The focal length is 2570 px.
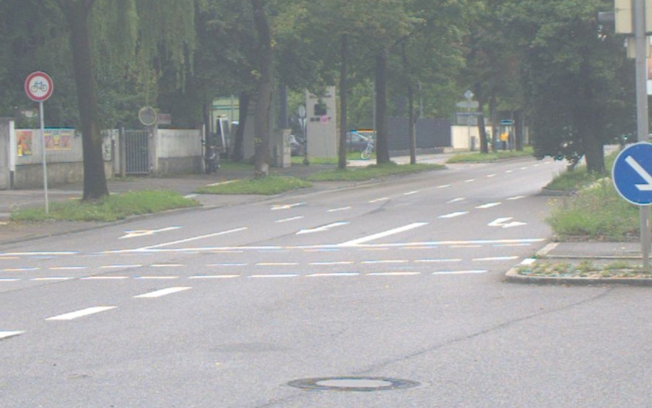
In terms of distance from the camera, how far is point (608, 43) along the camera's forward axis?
59.3 meters

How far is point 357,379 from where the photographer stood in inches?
615

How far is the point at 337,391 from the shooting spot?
14.8 m

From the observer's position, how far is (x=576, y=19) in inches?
2333

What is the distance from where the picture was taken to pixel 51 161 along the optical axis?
71.3 metres

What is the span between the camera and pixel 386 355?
17.2 m

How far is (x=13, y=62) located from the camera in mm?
70596

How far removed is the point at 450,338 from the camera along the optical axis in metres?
18.5

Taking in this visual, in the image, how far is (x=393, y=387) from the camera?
596 inches

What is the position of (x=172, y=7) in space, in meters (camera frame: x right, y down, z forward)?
(-4.59, -5.84, 76.70)
